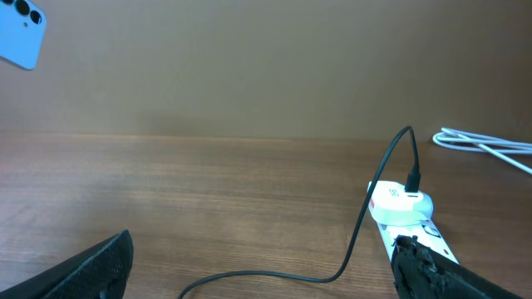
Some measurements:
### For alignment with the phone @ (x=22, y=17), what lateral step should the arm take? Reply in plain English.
The lateral offset of the phone @ (x=22, y=17) from the gripper fingertips is 0.242 m to the left.

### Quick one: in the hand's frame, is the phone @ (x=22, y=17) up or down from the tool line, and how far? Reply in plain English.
The up/down move of the end effector in its own frame that lines it up with the phone @ (x=22, y=17) is 0.079 m up.

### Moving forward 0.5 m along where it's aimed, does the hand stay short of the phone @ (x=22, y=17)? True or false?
false

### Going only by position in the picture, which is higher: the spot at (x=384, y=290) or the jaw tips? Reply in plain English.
In the picture, the jaw tips appear higher than the spot at (x=384, y=290).

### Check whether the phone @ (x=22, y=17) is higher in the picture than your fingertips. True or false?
True.

